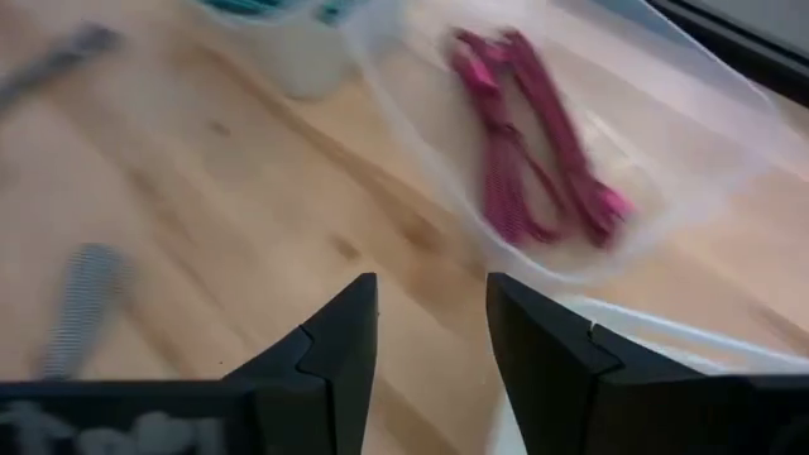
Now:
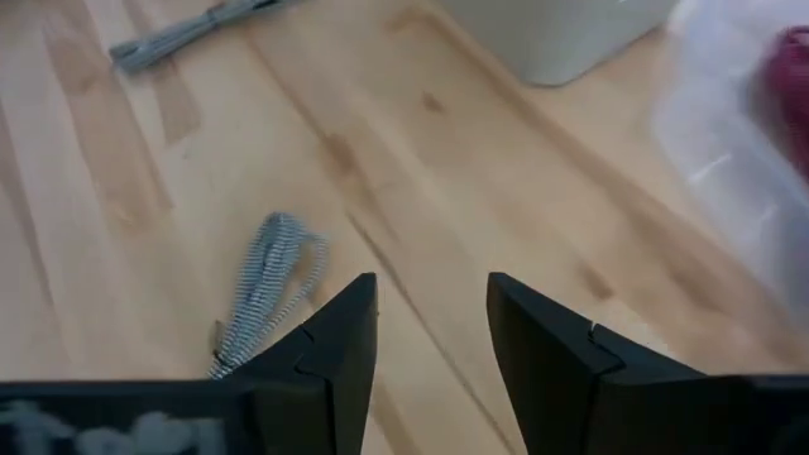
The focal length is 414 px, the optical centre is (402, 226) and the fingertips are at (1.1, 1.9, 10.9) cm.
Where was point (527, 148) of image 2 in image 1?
[295, 153]
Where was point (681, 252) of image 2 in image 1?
[408, 211]
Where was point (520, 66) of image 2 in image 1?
[284, 85]
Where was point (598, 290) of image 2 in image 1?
[347, 252]
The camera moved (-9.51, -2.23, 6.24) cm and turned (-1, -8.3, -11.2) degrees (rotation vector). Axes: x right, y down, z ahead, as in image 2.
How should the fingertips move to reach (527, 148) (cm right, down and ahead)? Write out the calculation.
Match in image 1: (295, 153)
Lens distortion: small
Corrected for the turn = (295, 153) rotated by (1, 8.3, 11.2) degrees = (373, 134)
Disparity in x = 373 - 527 = -154 px
Pixels from centre = 373 - 402 = -29 px
Depth = (focal length × move right - pixels from centre × move ahead) / disparity = (414 × (-9.51) - (-29) × 6.24) / (-154) = (-3937.14 - (-180.96)) / (-154) = -3756.18 / (-154) = 24.4 cm
Right of the camera = (x - centre x) × depth / focal length = (527 - 402) × 24.4 / 414 = 7.4 cm
Down from the camera = (y - centre y) × depth / focal length = (148 - 226) × 24.4 / 414 = -4.6 cm
From the fingertips = (right, down, depth) - fingertips = (7.4, -4.6, 24.4) - (1.1, 1.9, 10.9) = (6.3, -6.5, 13.5) cm
Is that point where the fingertips would close? no
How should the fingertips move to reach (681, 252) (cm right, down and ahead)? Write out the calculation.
Match in image 1: (408, 211)
Lens distortion: small
Corrected for the turn = (408, 211) rotated by (1, 8.3, 11.2) degrees = (472, 211)
Disparity in x = 472 - 681 = -209 px
Pixels from centre = 472 - 402 = 70 px
Depth = (focal length × move right - pixels from centre × move ahead) / disparity = (414 × (-9.51) - 70 × 6.24) / (-209) = (-3937.14 - 436.8) / (-209) = -4373.94 / (-209) = 20.9 cm
Right of the camera ≈ 14.3 cm
Down from the camera ≈ 1.3 cm
From the fingertips = (right, down, depth) - fingertips = (14.3, 1.3, 20.9) - (1.1, 1.9, 10.9) = (13.2, -0.6, 10.0) cm
Is that point where the fingertips would close? no
